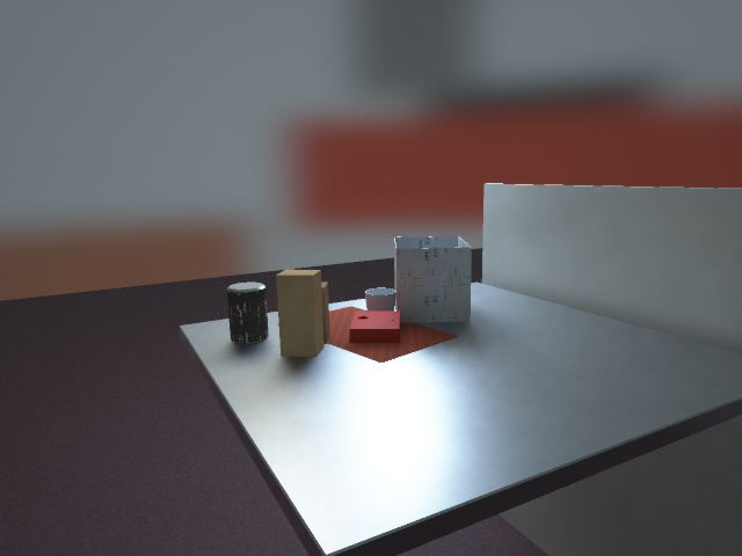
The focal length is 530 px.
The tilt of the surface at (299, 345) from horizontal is 90 deg.
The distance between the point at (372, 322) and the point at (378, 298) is 0.120 m.
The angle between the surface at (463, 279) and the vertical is 0 deg.
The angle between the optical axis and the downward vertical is 78 deg.
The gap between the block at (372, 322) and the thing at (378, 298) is 0.031 m.
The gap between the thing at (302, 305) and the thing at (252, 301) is 0.063 m.
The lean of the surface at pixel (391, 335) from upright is 2 deg.
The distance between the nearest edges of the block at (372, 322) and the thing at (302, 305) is 0.054 m.
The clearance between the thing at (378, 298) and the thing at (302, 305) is 0.208 m.
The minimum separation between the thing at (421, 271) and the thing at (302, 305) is 0.212 m.
